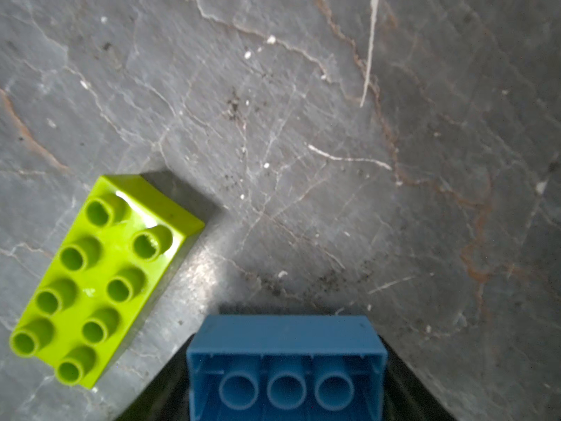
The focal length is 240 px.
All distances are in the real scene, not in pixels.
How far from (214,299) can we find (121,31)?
0.327 ft

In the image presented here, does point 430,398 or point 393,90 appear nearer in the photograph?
point 430,398

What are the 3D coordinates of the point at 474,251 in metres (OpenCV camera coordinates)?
(0.078, 0.015, 0.093)

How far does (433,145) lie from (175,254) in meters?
0.099

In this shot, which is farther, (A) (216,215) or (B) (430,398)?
(A) (216,215)

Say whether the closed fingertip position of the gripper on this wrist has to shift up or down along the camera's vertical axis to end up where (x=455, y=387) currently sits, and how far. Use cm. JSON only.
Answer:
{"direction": "down", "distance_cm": 2.2}

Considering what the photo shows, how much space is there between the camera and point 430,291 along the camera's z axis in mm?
95

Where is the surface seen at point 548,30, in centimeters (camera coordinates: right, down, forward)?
(9.5, -6.0, 8.1)

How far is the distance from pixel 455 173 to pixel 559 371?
9.6 centimetres

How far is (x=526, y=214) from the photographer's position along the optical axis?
0.295ft

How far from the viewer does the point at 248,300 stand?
98 millimetres

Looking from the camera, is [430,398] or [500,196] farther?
[500,196]

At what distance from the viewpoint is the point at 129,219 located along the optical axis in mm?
75

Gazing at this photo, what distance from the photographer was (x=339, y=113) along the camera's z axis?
0.285 feet

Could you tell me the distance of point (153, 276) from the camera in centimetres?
7.7

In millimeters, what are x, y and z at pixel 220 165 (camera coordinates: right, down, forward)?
(-23, -16, 91)

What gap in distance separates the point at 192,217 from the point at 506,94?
12.5cm

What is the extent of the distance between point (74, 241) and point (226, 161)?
0.174 ft

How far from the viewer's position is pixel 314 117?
0.287 feet

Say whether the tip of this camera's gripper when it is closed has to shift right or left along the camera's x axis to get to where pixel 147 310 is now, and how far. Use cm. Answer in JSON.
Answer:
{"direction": "left", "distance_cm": 5.2}

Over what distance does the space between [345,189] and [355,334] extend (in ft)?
0.158

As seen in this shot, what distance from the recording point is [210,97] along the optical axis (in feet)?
0.287

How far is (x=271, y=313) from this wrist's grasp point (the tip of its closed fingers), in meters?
0.012

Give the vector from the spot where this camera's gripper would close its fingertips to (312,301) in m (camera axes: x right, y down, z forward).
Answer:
(0.012, -0.015, 0.003)

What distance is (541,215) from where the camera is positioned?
0.295 feet
